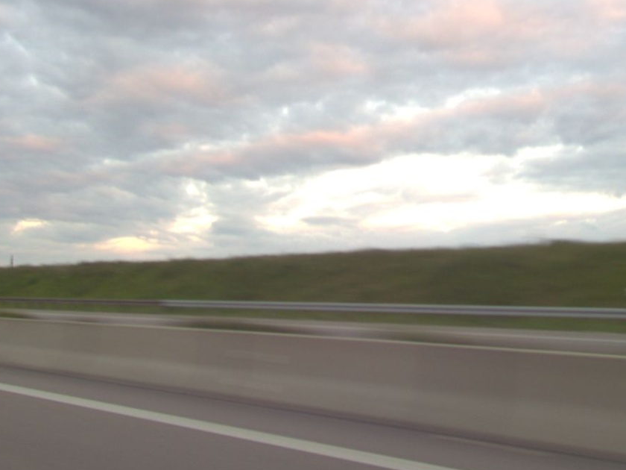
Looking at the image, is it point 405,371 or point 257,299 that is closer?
point 405,371

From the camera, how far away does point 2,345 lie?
1354 cm

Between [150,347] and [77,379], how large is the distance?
1.72m

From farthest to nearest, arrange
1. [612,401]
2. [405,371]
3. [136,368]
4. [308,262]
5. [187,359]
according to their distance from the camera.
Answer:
[308,262]
[136,368]
[187,359]
[405,371]
[612,401]

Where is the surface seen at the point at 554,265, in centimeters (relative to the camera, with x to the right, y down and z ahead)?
(1054, 131, 3203)

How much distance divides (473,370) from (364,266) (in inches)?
1302

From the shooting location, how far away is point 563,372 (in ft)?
20.6

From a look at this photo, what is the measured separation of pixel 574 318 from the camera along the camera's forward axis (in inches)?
965

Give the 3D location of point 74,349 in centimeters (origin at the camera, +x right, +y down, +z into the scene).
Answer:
(-379, 178, 1189)

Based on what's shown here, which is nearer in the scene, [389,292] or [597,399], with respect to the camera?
[597,399]

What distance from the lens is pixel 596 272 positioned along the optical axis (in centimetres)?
3038

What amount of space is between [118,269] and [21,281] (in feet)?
43.7

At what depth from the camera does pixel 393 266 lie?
127 ft

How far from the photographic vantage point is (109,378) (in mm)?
10776

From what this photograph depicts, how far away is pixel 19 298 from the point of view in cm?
6150

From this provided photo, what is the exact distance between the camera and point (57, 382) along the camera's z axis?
1150cm

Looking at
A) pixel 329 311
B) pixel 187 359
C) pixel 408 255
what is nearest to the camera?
pixel 187 359

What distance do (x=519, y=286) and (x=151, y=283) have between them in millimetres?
28053

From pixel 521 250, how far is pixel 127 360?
29043mm

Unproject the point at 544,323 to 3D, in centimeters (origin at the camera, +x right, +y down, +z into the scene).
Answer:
(898, 334, 2843)

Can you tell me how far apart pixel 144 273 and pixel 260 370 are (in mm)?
46169

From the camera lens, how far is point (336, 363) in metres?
8.08
